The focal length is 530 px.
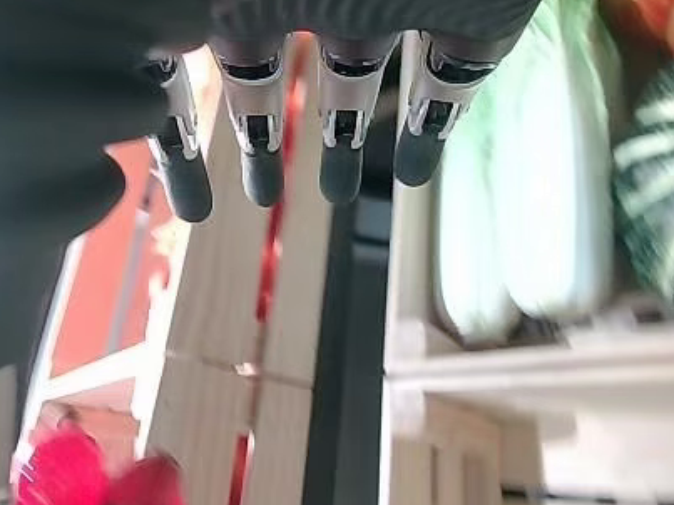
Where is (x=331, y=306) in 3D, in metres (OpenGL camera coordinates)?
(-0.004, -0.046, -0.444)

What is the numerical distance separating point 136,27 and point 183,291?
1.033ft

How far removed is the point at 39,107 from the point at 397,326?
1.268ft

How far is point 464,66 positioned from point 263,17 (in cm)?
5.9

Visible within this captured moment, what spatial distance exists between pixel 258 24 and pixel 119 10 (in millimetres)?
32

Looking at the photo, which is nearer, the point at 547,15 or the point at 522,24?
the point at 522,24

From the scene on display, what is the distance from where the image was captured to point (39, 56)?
4.8 cm

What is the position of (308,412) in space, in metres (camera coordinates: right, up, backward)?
(-0.022, -0.124, -0.399)

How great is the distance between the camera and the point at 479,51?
4.20 inches

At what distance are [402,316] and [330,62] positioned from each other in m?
0.30

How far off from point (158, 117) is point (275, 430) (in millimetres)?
343

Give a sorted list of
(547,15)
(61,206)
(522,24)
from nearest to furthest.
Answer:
1. (61,206)
2. (522,24)
3. (547,15)

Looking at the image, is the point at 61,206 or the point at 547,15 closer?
the point at 61,206

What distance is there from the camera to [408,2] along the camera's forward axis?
83mm

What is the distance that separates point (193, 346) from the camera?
350 mm

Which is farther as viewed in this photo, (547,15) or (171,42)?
(547,15)

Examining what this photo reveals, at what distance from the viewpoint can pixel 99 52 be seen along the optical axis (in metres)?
0.05

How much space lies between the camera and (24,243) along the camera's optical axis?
0.05 meters

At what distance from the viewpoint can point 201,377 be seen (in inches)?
13.72

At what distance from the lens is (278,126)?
0.16m

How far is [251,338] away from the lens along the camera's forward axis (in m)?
0.39

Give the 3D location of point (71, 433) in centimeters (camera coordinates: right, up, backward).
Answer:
(-7.2, -4.9, -13.5)

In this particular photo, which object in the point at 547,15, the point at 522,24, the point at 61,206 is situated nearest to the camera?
the point at 61,206
